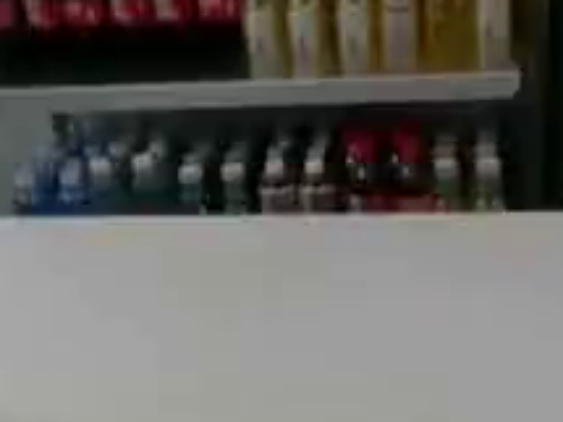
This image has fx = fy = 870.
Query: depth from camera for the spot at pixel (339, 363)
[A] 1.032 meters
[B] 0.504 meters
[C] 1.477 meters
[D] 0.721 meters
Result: B
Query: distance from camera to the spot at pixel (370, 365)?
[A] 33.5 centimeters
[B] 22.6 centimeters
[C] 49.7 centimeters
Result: C
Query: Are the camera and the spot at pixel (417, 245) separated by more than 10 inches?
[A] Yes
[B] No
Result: A
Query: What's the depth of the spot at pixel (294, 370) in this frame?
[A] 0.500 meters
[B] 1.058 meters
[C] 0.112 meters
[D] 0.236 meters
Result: A
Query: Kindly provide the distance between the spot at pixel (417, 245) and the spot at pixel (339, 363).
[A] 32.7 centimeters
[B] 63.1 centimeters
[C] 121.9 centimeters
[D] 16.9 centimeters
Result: D
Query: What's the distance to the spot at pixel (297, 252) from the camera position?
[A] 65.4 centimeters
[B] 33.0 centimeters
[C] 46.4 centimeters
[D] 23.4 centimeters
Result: A
